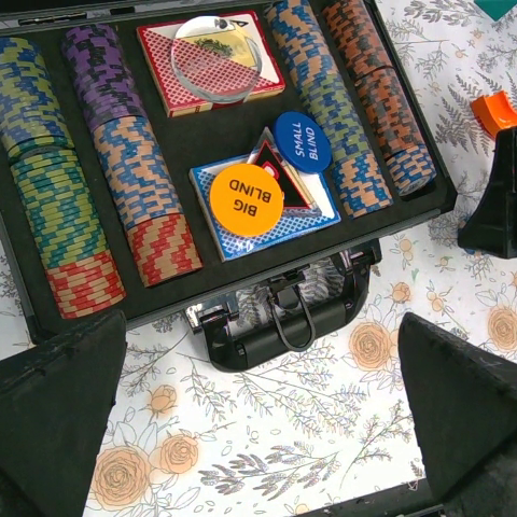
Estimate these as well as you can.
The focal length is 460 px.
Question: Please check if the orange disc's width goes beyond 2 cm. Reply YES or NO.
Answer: YES

